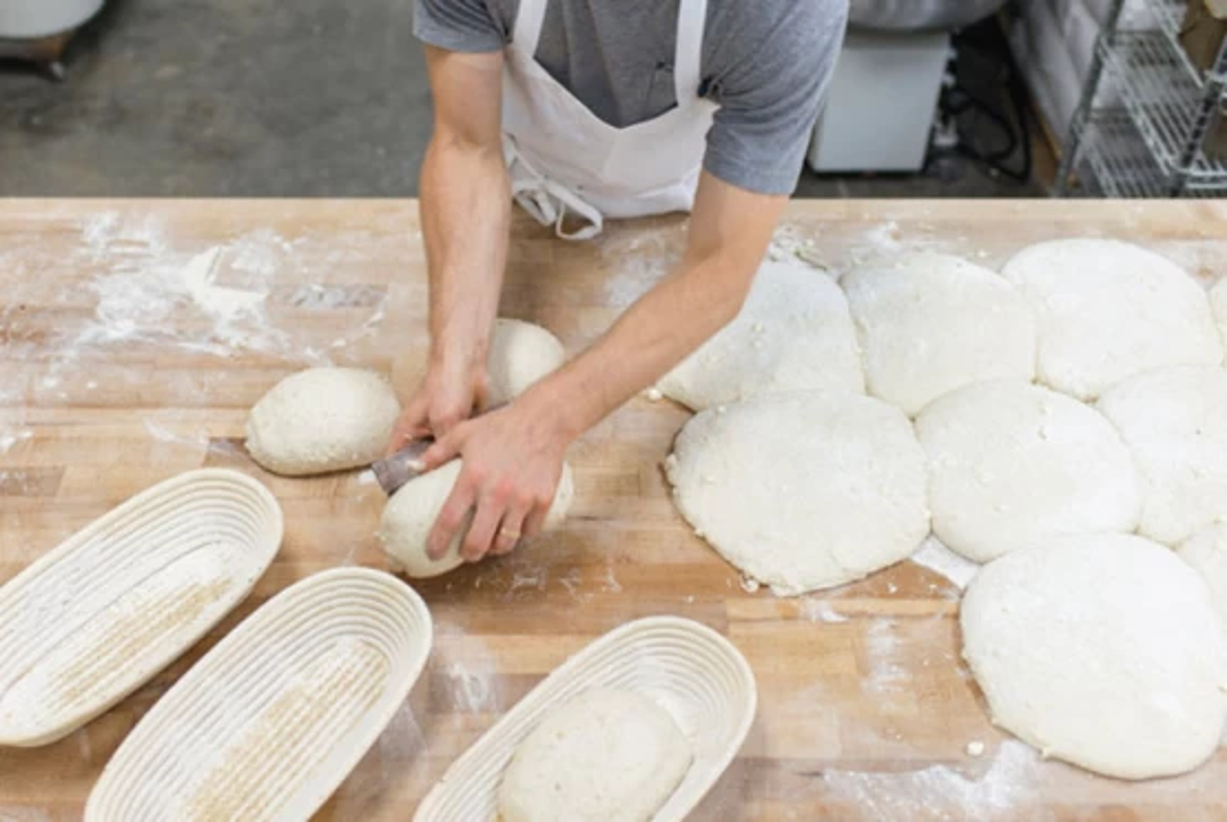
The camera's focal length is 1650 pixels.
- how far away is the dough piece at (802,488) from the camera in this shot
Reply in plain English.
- The depth is 154 cm.
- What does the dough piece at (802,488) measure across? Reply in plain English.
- Looks like 24 cm.
